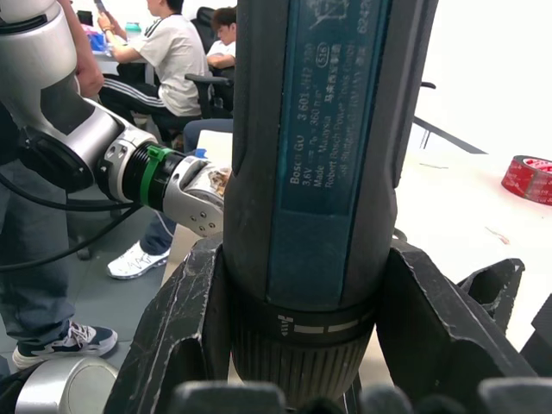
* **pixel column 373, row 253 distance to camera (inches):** 2.7
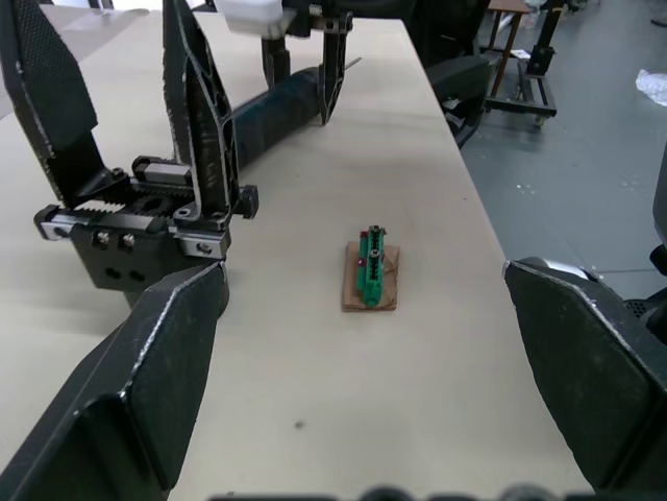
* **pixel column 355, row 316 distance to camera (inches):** 8.1
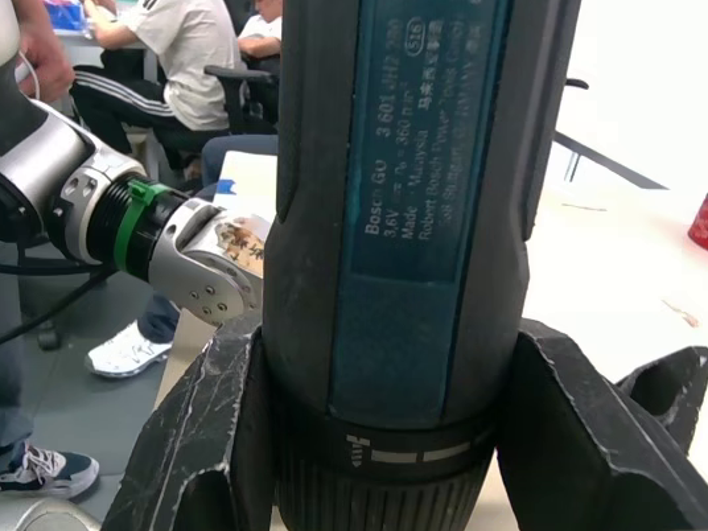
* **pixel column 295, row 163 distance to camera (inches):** 2.5
